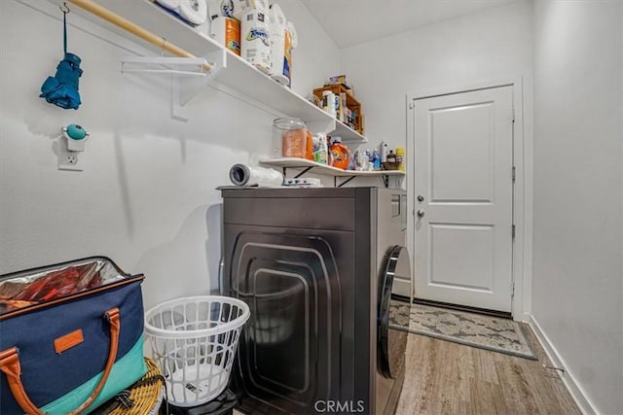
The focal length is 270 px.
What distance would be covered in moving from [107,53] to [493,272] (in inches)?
119

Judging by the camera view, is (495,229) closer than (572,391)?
No

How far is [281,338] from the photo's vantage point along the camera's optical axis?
113 centimetres

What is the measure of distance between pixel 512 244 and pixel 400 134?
143 cm

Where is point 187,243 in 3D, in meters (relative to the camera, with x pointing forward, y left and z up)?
(1.29, 0.58, -0.17)

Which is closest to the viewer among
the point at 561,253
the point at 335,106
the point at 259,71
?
the point at 259,71

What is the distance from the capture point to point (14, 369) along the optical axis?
1.64ft

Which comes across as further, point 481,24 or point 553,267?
point 481,24

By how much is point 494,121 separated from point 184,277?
2.74 meters

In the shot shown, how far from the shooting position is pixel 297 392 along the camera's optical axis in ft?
3.61

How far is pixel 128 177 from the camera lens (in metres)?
1.05

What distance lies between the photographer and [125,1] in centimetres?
88

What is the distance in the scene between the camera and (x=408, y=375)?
1.62 m

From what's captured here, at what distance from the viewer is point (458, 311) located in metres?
2.54

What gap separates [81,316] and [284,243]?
0.65 meters

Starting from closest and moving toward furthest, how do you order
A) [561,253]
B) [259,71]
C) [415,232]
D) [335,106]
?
[259,71] → [561,253] → [335,106] → [415,232]

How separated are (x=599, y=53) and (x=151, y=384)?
84.9 inches

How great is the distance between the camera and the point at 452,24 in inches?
102

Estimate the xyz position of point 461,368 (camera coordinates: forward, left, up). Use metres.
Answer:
(1.67, -0.91, -0.98)

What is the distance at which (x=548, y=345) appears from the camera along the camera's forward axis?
181 centimetres

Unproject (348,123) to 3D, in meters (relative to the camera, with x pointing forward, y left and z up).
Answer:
(2.67, -0.36, 0.81)

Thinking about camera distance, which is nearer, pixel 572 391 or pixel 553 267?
pixel 572 391

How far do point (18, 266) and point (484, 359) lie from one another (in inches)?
91.7
